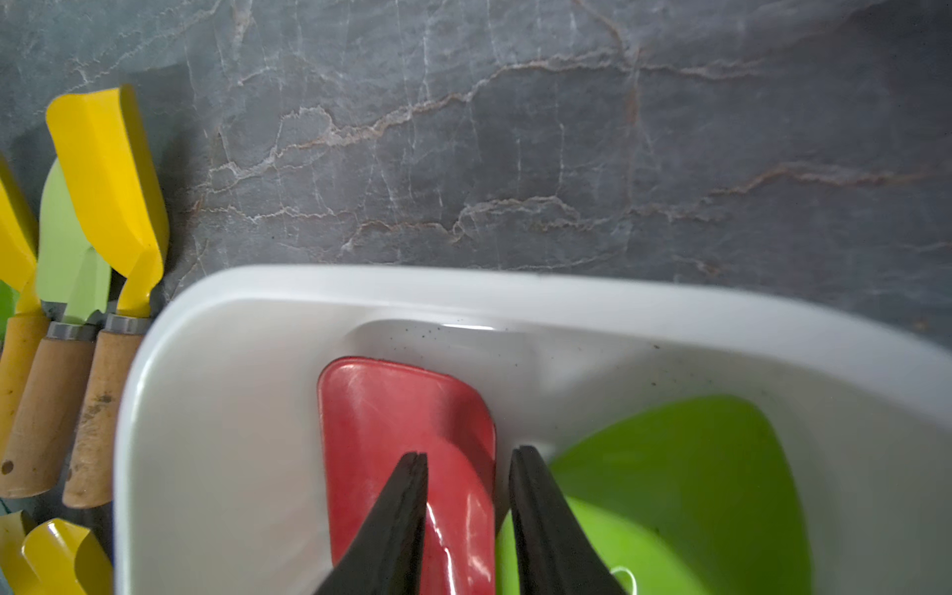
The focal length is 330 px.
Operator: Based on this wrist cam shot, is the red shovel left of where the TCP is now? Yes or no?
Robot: Yes.
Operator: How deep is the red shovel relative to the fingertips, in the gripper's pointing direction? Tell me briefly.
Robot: Around 19 millimetres forward.
